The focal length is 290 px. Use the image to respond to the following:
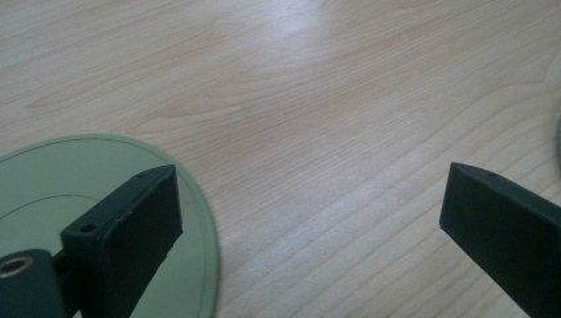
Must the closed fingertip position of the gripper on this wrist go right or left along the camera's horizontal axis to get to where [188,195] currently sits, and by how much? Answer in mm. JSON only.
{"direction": "left", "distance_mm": 56}

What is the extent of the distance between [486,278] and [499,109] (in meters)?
0.107

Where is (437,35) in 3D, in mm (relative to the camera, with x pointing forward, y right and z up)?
(212, 117, 92)

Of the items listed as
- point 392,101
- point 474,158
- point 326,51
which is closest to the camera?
point 474,158

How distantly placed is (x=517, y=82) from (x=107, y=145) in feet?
0.852

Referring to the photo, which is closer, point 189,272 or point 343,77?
point 189,272

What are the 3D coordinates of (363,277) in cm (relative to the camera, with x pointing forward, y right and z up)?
(13.1, 3.8, -5.4)

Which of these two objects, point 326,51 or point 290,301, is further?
point 326,51

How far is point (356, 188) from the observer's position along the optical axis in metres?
0.152

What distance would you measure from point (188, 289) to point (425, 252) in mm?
110

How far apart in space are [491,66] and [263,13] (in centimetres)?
16.9

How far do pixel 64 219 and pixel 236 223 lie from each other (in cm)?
8.4

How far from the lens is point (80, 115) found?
17.8 centimetres

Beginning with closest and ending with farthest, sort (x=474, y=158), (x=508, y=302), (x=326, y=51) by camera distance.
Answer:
(x=508, y=302)
(x=474, y=158)
(x=326, y=51)

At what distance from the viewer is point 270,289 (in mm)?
129

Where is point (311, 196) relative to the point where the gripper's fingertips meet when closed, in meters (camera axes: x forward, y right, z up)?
(0.037, 0.007, -0.012)

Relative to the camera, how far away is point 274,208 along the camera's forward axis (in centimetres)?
14.7

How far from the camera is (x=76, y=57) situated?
204mm

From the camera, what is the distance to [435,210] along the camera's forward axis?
14.6 cm

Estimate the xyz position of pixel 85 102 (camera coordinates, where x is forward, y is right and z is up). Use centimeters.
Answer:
(18.4, -12.6, 3.6)

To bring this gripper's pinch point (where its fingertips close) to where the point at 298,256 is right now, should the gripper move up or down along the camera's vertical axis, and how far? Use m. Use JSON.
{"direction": "down", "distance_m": 0.038}

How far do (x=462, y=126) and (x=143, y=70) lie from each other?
0.687ft

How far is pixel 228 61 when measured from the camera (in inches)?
7.89

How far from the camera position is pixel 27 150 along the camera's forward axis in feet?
0.537

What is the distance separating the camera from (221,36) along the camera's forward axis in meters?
0.214

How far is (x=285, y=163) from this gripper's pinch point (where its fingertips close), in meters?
0.047
